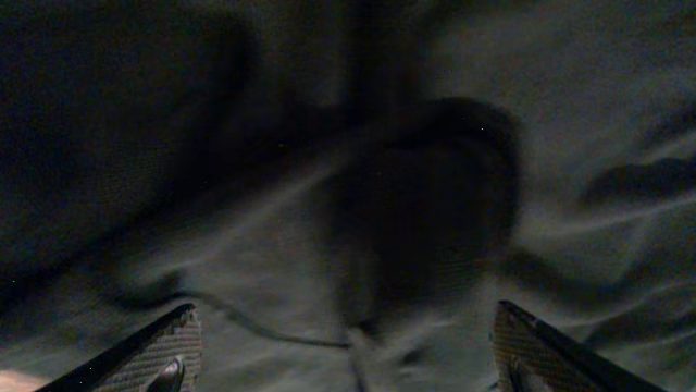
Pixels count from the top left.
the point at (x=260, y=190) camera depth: 4.7 inches.
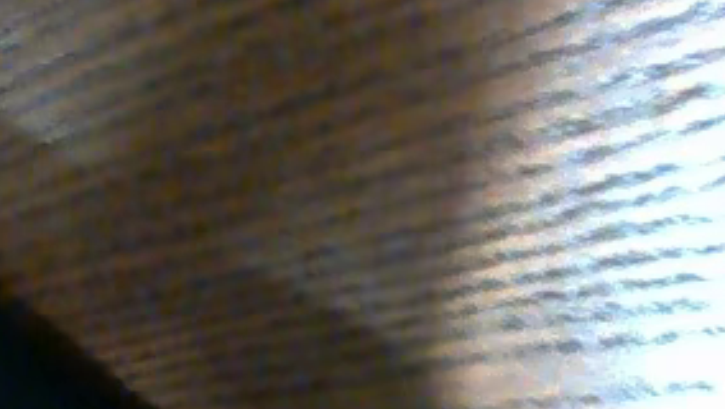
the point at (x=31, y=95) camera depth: 2.9 inches.
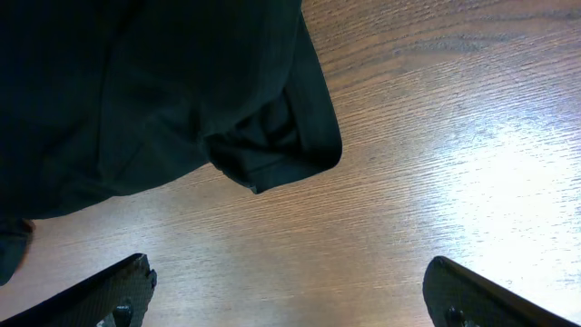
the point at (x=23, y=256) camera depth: 12.7 inches.
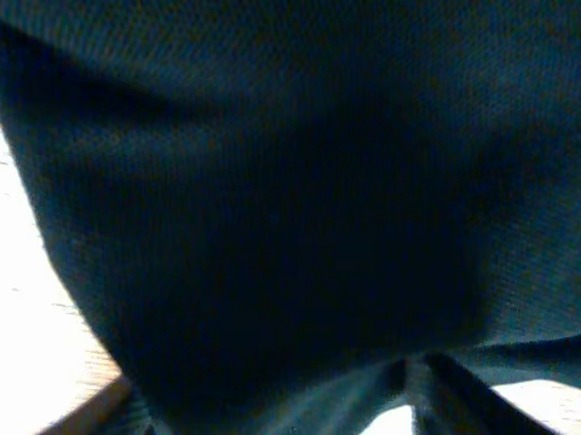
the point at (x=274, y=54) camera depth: 2.5 inches.
